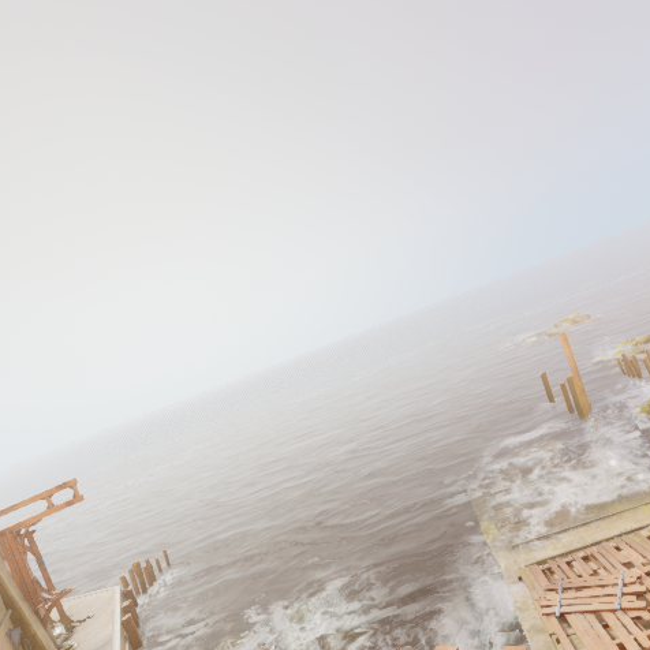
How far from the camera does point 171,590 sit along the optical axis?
26470 mm

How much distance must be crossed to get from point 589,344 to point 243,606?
4283cm

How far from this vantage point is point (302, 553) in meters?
24.2

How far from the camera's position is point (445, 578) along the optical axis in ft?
55.2

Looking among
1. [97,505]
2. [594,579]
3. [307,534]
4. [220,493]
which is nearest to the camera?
[594,579]

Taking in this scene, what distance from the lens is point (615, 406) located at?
26.8 metres

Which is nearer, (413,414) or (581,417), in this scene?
(581,417)

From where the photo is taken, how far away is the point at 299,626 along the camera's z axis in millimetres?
16622

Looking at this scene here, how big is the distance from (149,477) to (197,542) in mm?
47549

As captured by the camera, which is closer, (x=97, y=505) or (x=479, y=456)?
(x=479, y=456)

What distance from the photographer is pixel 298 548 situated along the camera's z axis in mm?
25135

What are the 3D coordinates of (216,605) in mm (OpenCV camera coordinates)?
(-5546, 14652, 22392)

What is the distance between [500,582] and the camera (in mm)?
14589

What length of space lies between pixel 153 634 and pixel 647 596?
73.9ft

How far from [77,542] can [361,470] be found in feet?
115

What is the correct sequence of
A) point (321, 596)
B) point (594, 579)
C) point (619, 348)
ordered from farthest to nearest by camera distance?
point (619, 348), point (321, 596), point (594, 579)

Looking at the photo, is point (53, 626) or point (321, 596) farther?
point (53, 626)

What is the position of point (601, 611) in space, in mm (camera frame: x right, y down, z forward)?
(6923, 7204, 10040)

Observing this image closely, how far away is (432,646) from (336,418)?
1890 inches

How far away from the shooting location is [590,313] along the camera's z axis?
6525 cm

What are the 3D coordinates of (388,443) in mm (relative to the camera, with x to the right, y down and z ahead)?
(5908, 11016, 39058)

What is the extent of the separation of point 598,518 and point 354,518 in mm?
14700

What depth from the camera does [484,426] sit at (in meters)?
33.1
